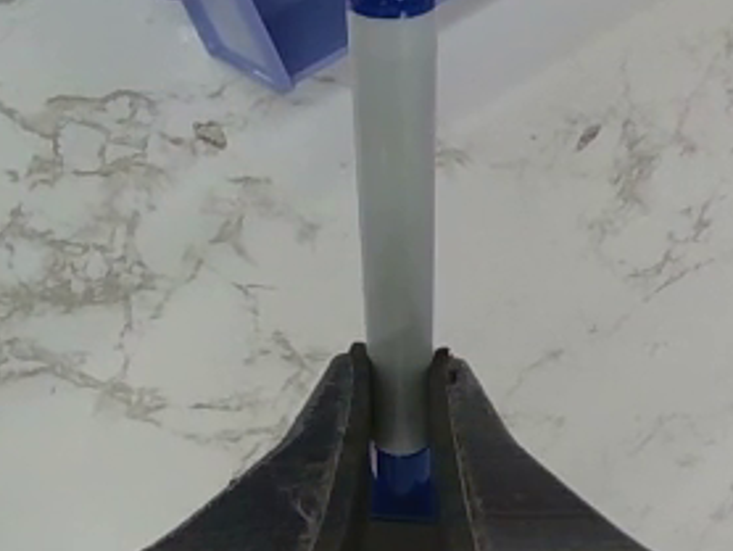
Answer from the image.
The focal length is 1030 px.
- Find which of the spot at (639, 249) and the spot at (272, 473) lies farther from the camera.
- Looks like the spot at (639, 249).
- the camera and the spot at (238, 496) less than 20 centimetres apart? Answer yes or no.
- yes
- More than 58 centimetres between the camera and the spot at (694, 288)? Answer yes or no.
- no
- How far back is the spot at (697, 544) relative to the spot at (143, 365), as seen by the camera in centimetres? No need to be exact.
- I'd say 13 centimetres.
